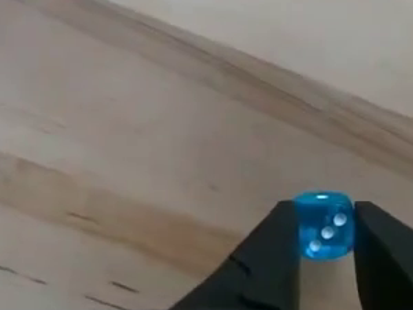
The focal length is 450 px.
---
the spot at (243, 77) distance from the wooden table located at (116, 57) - 3.3cm
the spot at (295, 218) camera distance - 9.2cm
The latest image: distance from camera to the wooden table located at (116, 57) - 12.0cm
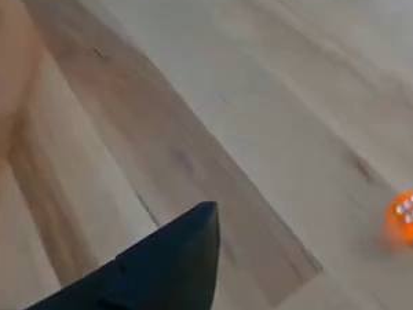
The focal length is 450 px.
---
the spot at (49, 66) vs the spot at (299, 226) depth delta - 10.8cm
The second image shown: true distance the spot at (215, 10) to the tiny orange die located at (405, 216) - 17.5cm
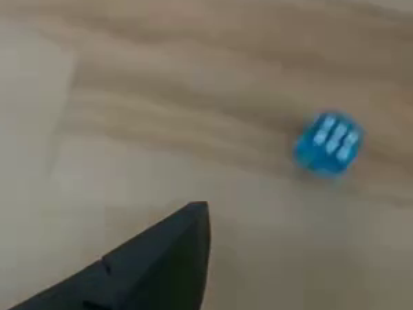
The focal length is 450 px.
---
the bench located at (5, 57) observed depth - 13.6cm
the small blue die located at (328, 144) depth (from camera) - 12.7cm
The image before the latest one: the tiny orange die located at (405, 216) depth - 16.4cm
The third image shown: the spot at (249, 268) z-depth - 13.1cm
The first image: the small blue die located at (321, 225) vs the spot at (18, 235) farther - The spot at (18, 235)
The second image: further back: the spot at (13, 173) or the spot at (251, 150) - The spot at (13, 173)
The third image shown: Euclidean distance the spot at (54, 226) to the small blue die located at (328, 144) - 7.9cm
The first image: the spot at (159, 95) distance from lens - 12.0cm
